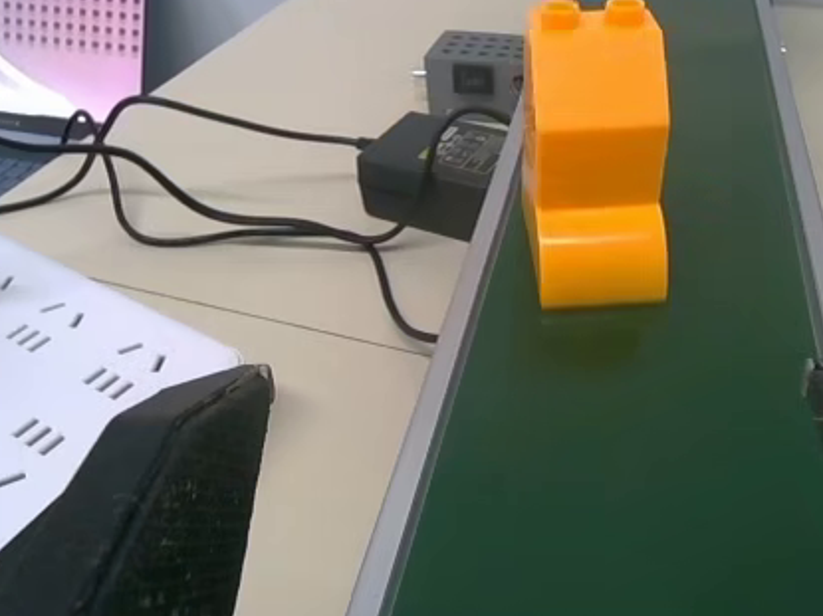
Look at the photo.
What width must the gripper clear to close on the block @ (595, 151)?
0.036 m

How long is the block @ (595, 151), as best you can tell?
0.078 m

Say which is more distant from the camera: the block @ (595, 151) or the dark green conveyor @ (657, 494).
The block

